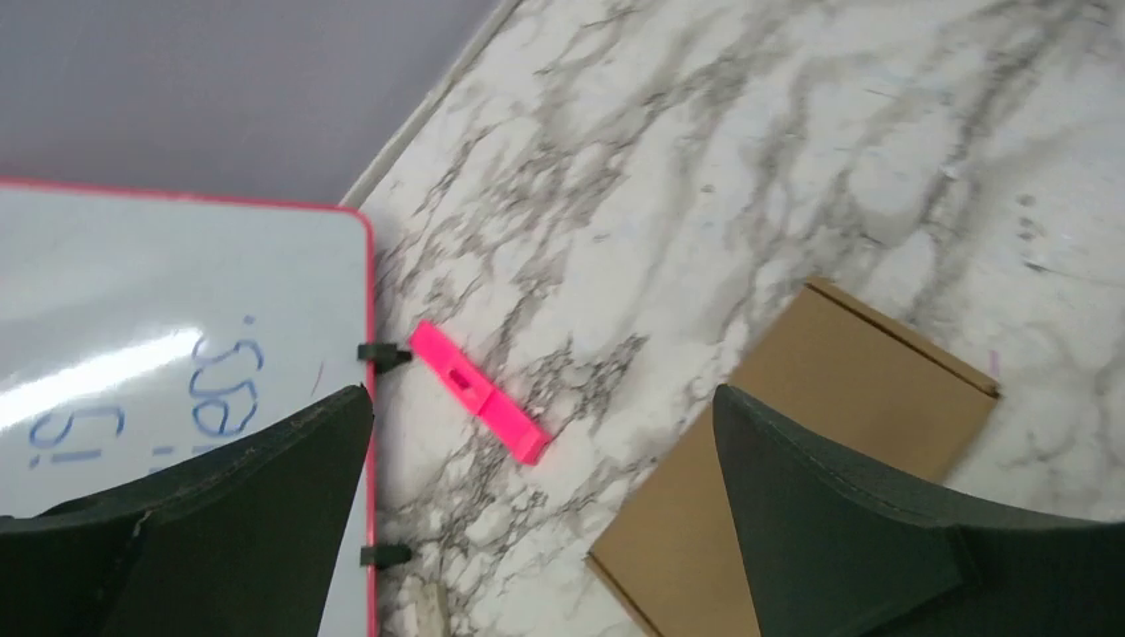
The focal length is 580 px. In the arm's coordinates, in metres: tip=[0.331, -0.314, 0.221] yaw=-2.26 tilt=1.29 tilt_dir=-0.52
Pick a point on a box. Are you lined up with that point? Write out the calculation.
Box: at (841, 368)
Spot straight below the gripper: (742, 474)
Error right in the picture ≈ 0.062 m
Error up in the picture ≈ 0.036 m
Picture right, in the arm's axes = (cos(yaw), sin(yaw)) = (cos(-2.26), sin(-2.26)) = (-0.636, -0.772)
Picture up, in the arm's axes = (-sin(yaw), cos(yaw)) = (0.772, -0.636)
Move = error right × picture right + error up × picture up = 0.062 × (-0.636, -0.772) + 0.036 × (0.772, -0.636) = (-0.012, -0.071) m
New position = tip + move = (0.331, -0.314) + (-0.012, -0.071) = (0.319, -0.385) m
Length of the move = √((-0.012)² + (-0.071)²) = 0.072 m
Lined up (within 0.02 m)? 0.072 ≥ 0.02, so no
